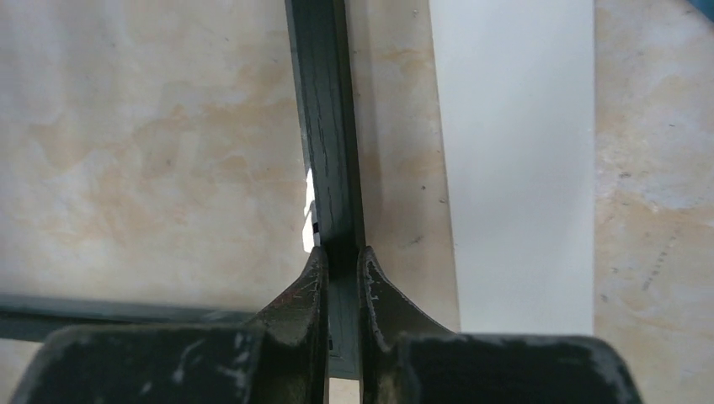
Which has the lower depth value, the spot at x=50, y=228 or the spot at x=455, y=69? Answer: spot at x=455, y=69
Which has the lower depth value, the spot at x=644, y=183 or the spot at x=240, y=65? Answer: spot at x=644, y=183
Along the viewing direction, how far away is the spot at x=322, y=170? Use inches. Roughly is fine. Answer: 6
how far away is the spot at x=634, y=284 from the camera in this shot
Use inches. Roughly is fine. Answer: 5
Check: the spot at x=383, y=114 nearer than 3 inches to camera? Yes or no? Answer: No
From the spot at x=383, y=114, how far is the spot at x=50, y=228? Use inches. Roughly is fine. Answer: 8
